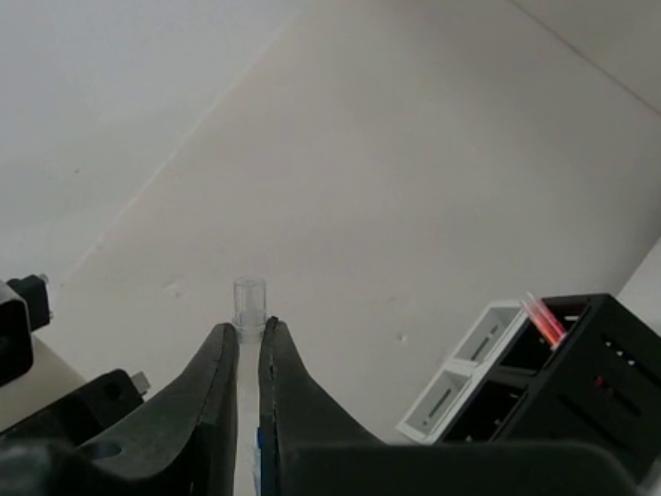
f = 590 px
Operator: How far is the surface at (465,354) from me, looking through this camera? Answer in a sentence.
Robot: The depth of the surface at (465,354) is 68.7cm.
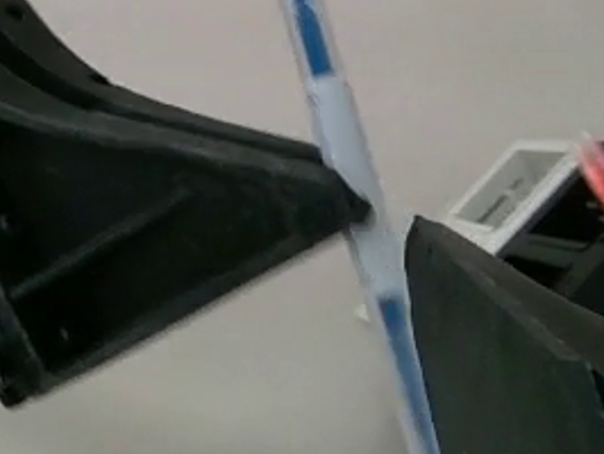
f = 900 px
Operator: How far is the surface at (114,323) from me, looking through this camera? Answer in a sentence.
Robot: The depth of the surface at (114,323) is 21.1cm.
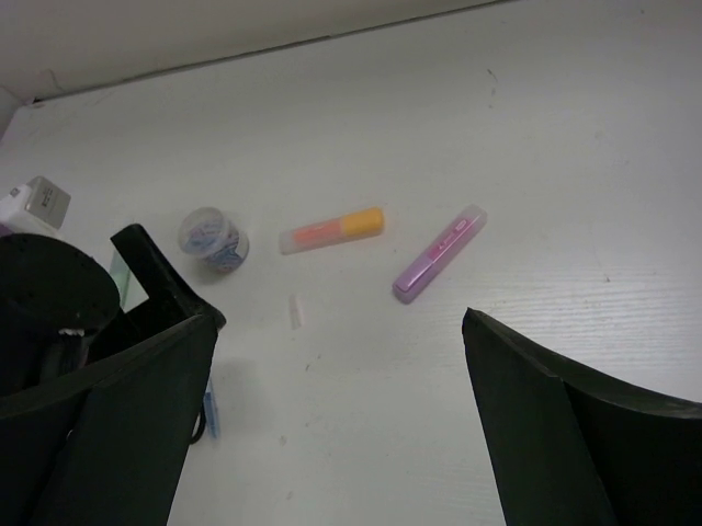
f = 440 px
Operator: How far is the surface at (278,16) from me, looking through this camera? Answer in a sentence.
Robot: The depth of the surface at (278,16) is 62.4cm.
